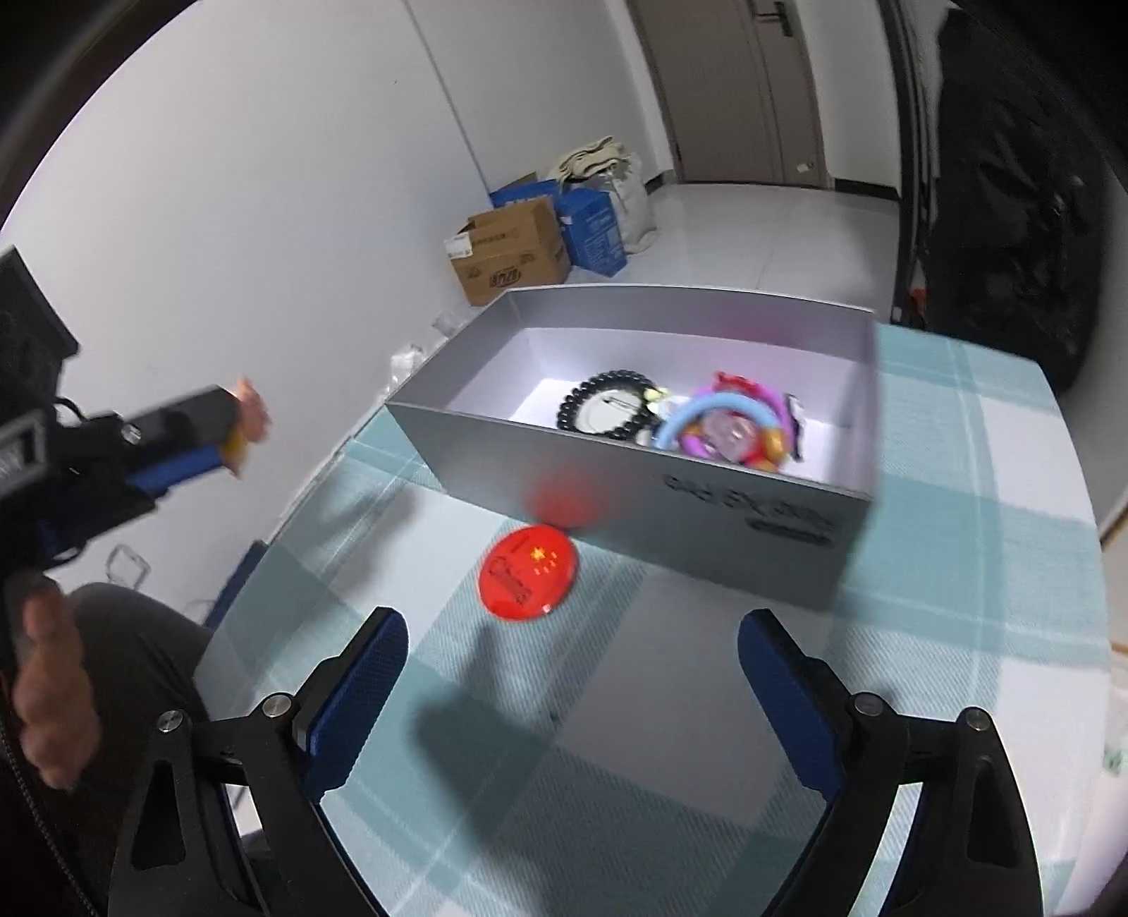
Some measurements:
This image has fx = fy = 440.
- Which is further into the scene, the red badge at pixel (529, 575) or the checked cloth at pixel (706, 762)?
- The red badge.
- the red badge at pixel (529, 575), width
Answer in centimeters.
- Approximately 4.3 cm.
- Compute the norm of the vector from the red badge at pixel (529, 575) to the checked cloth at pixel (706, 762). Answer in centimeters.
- Approximately 9.3 cm.
